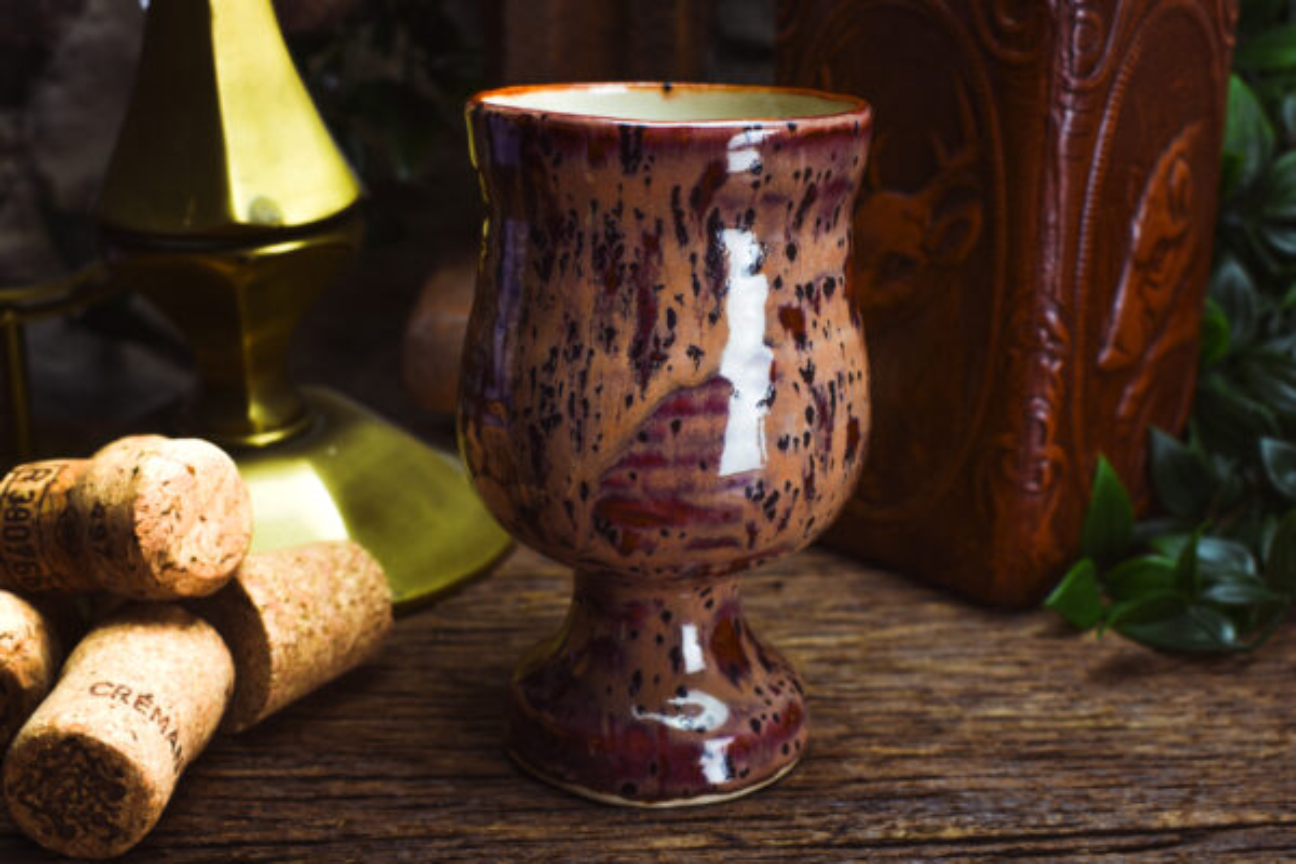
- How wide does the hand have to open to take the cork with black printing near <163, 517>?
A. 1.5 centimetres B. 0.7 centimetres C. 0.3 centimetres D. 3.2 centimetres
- D
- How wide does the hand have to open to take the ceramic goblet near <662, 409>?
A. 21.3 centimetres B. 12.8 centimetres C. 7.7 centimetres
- C
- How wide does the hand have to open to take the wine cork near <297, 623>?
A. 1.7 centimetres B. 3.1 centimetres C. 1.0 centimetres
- B
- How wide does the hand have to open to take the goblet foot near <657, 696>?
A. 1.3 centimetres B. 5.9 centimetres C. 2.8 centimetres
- B
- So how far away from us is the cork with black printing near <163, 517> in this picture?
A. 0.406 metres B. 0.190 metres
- A
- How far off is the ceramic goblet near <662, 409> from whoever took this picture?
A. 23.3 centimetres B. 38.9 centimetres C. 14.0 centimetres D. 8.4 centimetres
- B
